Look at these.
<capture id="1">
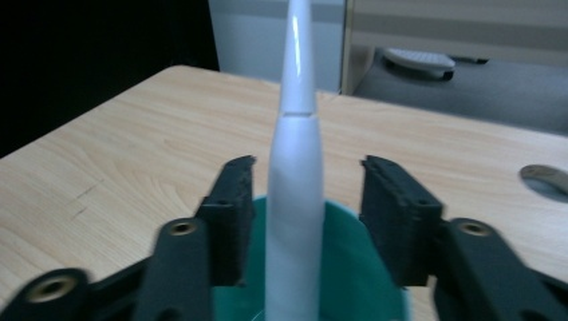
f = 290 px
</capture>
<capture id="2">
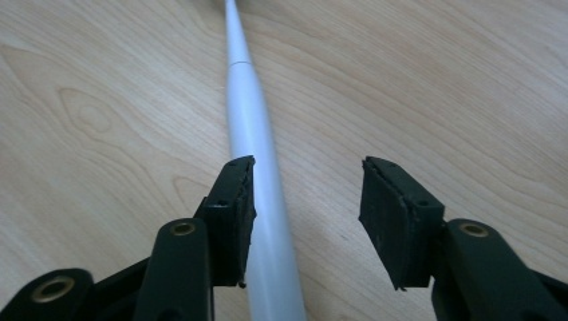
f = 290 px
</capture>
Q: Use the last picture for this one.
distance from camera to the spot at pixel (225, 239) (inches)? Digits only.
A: 2.8
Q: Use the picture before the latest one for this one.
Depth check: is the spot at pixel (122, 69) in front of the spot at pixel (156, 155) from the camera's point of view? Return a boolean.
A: false
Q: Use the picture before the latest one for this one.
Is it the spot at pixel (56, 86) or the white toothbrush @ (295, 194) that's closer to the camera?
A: white toothbrush @ (295, 194)
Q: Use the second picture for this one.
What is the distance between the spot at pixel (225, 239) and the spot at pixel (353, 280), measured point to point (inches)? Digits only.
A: 4.0
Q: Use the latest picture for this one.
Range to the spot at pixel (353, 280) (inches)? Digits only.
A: 5.9
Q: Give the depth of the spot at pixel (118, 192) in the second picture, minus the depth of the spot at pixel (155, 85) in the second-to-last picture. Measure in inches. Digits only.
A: -12.4
